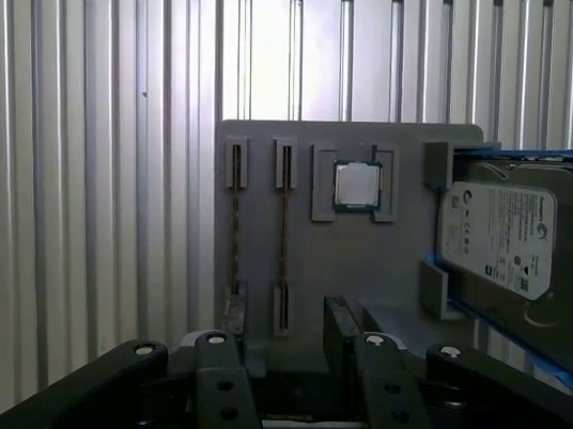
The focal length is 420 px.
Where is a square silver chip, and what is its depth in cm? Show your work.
Position in the image: (355, 185)
Edge pixels: (356, 209), (358, 162)
Span in the image = √((358 - 356)² + (209 - 162)²) = 47 px
Real span ≈ 3.5 cm
Distance from the camera = focal length × real span / span in the image = 420 × 3.5 / 47 = 31.3 cm
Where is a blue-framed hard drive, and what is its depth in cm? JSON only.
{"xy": [512, 238], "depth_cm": 23.7}
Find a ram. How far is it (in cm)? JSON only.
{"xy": [283, 238], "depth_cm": 32.1}
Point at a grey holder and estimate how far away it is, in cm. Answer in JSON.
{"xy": [341, 269], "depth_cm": 32.6}
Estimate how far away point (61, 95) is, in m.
0.320
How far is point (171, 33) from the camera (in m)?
0.319
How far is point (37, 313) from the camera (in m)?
0.331
